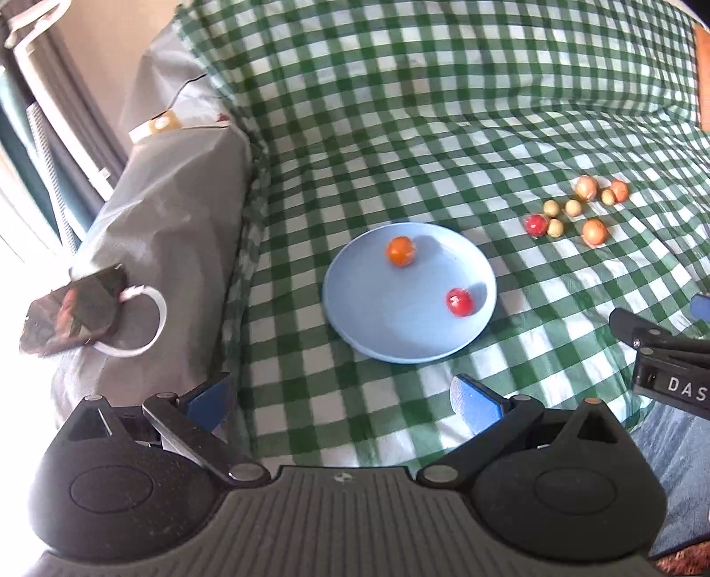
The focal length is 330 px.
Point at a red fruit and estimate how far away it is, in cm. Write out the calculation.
Location: (460, 302)
Opposite edges: (455, 288), (464, 317)
Apparent span = √((464 − 455)² + (317 − 288)²) = 30 px
Real span ≈ 3.4 cm
Distance from the camera = focal length × real span ÷ apparent span = 330 × 3.4 ÷ 30 = 37.4 cm
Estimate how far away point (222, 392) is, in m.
0.124
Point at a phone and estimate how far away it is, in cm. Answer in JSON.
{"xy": [73, 311], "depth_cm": 23.6}
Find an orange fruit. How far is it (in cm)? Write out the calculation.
Location: (400, 251)
Opposite edges: (394, 238), (407, 265)
Apparent span = √((407 − 394)² + (265 − 238)²) = 30 px
Real span ≈ 3.8 cm
Distance from the camera = focal length × real span ÷ apparent span = 330 × 3.8 ÷ 30 = 41.8 cm
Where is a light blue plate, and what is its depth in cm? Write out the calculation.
Location: (382, 329)
Opposite edges: (322, 293), (497, 293)
Apparent span = 497 − 322 = 175 px
Real span ≈ 20.0 cm
Distance from the camera = focal length × real span ÷ apparent span = 330 × 20.0 ÷ 175 = 37.7 cm
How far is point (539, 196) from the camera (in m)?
0.445
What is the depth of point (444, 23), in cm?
46.0
